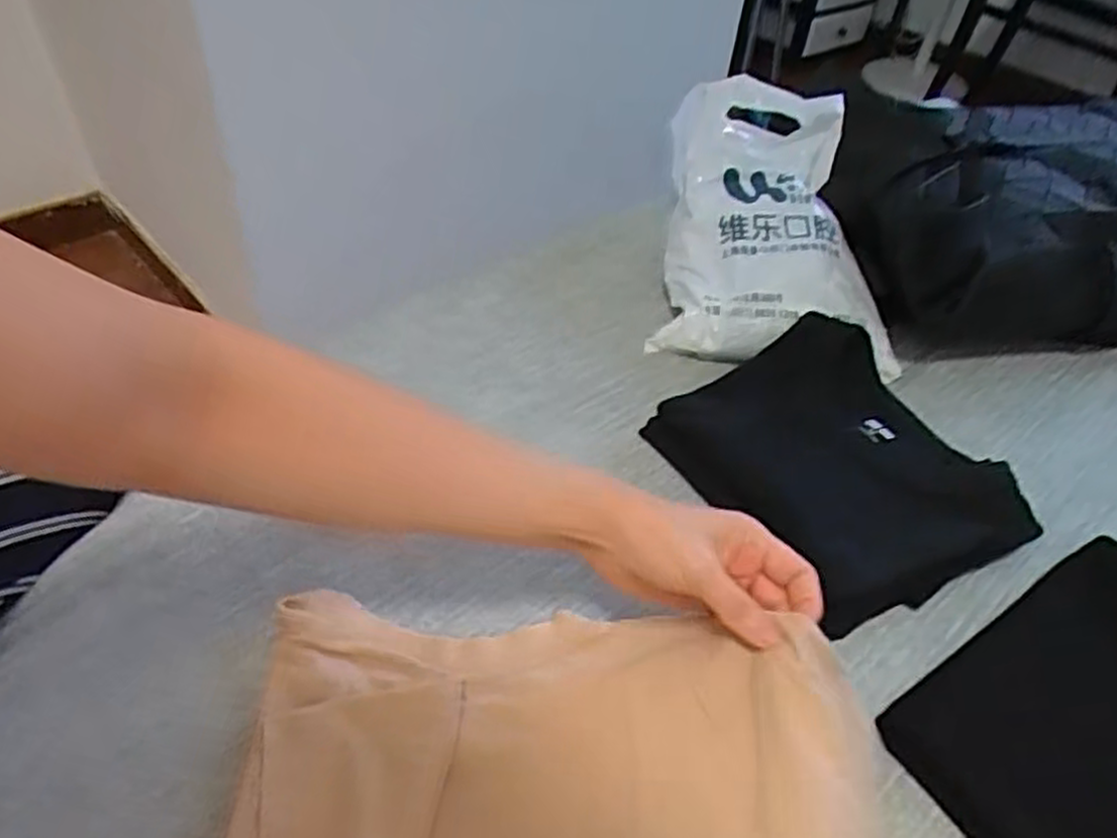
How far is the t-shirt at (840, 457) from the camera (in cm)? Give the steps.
Edge pixels: (641, 429), (1040, 535)
Physical size ≈ 31.7 cm
Size in pixels = √((1040 - 641)² + (535 - 429)²) = 413 px
Focal length ≈ 780 px
Distance from the camera = focal length × physical size / size in pixels = 780 × 31.7 / 413 = 59.9 cm
